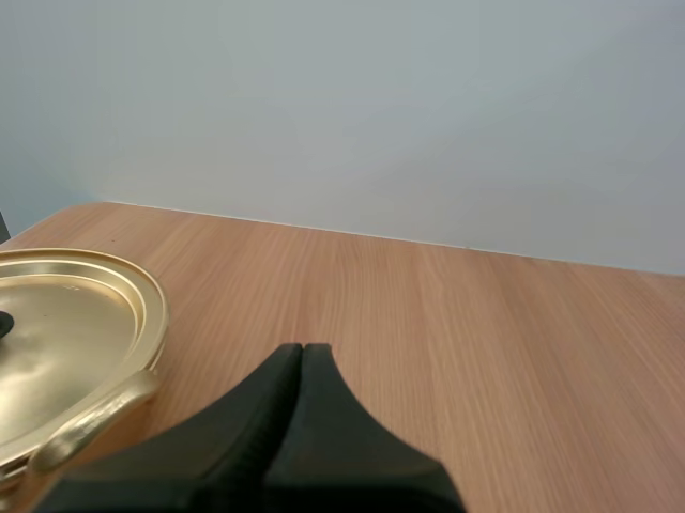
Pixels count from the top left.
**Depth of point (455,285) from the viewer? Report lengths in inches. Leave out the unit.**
16.8

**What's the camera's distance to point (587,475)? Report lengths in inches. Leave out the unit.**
10.0

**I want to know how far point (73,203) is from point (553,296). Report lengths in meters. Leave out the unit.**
0.573

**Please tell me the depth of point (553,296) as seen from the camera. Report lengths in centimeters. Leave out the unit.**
43.2

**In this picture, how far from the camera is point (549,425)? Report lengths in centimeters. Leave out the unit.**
28.5

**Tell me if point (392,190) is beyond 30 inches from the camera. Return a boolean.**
false

